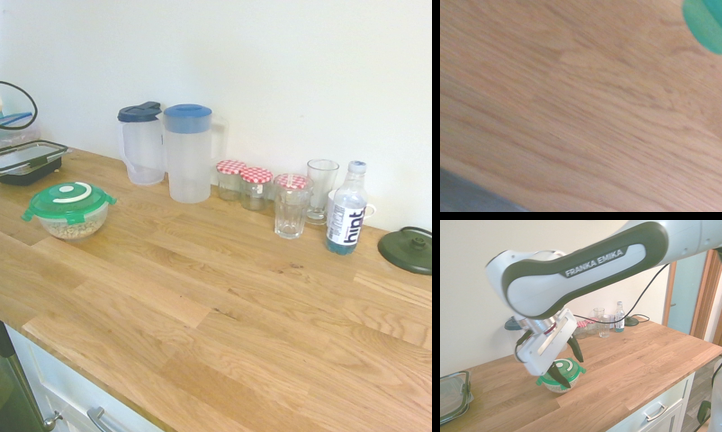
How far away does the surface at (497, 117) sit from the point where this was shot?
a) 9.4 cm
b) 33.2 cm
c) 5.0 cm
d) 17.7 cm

b

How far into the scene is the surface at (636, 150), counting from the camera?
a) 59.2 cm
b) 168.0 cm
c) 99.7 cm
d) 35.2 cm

d

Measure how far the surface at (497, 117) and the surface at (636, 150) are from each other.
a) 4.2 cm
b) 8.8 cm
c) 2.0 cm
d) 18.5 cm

b

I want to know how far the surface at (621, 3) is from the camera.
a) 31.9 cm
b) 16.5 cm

a

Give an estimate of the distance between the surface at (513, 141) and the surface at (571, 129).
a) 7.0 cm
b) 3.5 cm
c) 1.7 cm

b

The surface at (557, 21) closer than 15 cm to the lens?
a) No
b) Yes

a

